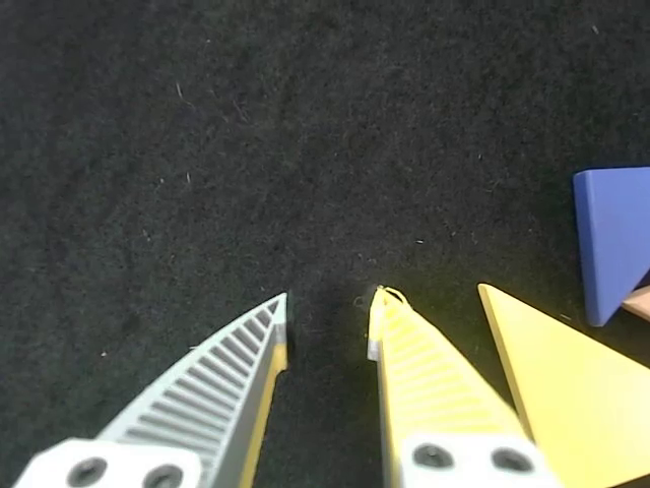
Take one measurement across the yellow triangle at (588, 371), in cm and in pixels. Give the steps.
True size ≈ 3.7 cm
Opposite edges: (513, 396), (629, 359)
Size in the image = sqrt((629 - 513)^2 + (396 - 359)^2) = 122 px
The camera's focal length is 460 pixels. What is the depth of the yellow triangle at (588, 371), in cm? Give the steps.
Depth = focal length * true size / size in the image = 460 * 3.7 / 122 = 14.0 cm
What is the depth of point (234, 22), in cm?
14.6
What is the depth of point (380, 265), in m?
0.145
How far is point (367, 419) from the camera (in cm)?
14.3
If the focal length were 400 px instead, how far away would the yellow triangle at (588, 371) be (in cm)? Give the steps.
Depth = focal length * true size / size in the image = 400 * 3.7 / 122 = 12.1 cm
